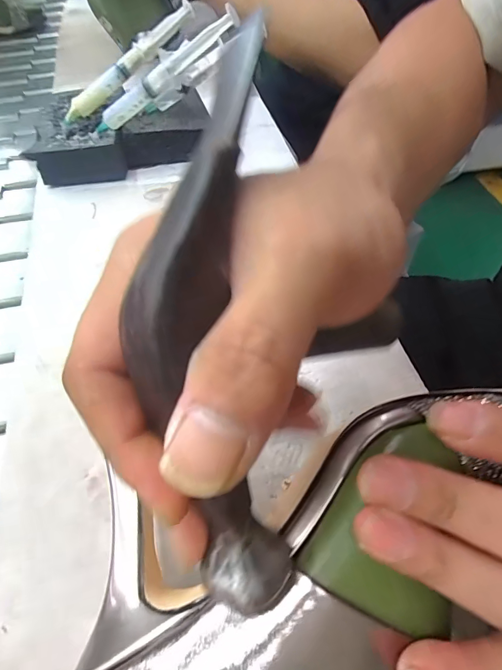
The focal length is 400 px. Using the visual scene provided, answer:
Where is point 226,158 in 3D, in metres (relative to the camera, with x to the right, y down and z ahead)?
(-0.007, -0.046, 0.106)

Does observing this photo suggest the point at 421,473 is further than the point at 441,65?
No

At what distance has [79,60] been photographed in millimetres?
641

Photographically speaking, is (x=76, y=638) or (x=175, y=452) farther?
(x=76, y=638)

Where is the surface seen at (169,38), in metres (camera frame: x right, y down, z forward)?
(-0.080, -0.287, 0.390)

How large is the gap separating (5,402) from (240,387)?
281 mm

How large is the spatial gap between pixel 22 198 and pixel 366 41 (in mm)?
459

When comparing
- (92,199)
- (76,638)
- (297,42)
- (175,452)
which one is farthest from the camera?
(297,42)

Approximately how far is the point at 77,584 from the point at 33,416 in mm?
105

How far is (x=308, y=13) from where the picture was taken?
1.558 feet

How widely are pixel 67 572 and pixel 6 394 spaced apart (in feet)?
0.55

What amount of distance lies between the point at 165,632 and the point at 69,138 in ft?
1.29

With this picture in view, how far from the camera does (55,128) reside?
372 millimetres

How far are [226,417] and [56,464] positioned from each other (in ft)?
0.56

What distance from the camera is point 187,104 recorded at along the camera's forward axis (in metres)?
0.40

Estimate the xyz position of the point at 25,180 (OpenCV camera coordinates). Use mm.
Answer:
(-278, -188, 487)

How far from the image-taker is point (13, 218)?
0.43 m

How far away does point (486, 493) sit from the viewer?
0.12 meters

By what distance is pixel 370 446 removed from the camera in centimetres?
14.7

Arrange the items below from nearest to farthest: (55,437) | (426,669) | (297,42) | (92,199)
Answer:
1. (426,669)
2. (55,437)
3. (92,199)
4. (297,42)

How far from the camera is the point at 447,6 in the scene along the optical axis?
0.26 m

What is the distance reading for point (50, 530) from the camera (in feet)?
0.64

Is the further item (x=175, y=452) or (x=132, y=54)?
(x=132, y=54)
